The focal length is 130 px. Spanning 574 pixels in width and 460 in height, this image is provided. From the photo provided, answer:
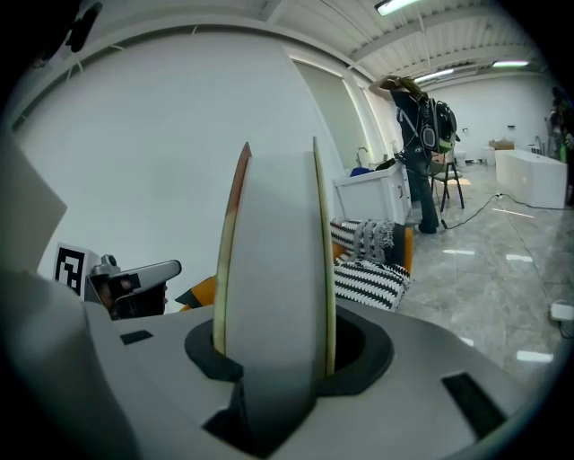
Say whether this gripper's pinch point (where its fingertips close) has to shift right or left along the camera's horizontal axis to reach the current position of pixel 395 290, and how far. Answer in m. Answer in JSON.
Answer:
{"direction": "right", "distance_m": 0.484}

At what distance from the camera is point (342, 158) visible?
4.791 feet

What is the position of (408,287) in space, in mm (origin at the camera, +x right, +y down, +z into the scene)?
(566, 271, 487)

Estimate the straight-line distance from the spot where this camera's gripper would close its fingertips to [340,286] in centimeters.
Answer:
62.4

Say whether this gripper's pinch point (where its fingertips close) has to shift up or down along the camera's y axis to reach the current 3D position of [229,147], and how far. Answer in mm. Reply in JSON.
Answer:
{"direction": "up", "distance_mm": 542}

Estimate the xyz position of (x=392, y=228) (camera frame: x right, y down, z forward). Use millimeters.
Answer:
(511, -4, 571)

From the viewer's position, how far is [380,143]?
2124mm

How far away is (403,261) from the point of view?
1.817ft

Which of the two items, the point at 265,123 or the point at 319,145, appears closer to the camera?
the point at 265,123

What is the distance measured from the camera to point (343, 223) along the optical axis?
82.2 cm

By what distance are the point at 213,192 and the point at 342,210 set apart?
1101mm

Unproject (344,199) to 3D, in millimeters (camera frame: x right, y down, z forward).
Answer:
(528, -274, 1196)

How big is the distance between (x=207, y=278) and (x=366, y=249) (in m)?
0.902

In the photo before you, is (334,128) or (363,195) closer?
(363,195)

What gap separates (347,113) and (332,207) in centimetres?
175.9

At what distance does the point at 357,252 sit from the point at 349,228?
148 millimetres

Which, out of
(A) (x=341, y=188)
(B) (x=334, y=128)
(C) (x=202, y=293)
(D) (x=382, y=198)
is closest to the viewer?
(C) (x=202, y=293)

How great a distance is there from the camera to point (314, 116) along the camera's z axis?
105.5 centimetres

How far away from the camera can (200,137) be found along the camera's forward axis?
2.007ft

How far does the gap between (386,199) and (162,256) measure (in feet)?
4.877

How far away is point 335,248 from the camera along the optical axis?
83.6cm

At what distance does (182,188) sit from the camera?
592 mm

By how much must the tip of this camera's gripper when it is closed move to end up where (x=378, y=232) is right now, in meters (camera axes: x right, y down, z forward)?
(0.471, -0.038, 0.514)

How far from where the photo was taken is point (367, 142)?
6.354ft

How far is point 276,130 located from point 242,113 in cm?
26.8

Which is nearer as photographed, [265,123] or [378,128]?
[265,123]

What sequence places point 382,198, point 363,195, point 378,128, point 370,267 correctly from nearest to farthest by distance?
point 370,267 → point 382,198 → point 363,195 → point 378,128
